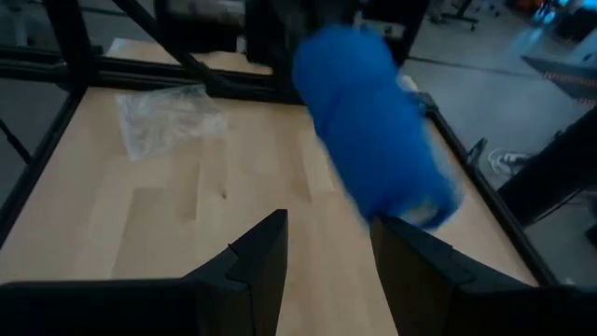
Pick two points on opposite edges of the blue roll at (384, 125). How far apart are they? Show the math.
Actual size ≈ 4.5 cm
Edge pixels: (329, 154), (417, 108)
Size in pixels = √((417 - 329)² + (154 - 108)²) = 99 px
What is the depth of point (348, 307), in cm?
37.9
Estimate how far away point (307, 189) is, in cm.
49.5
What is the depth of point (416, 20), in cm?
23.2
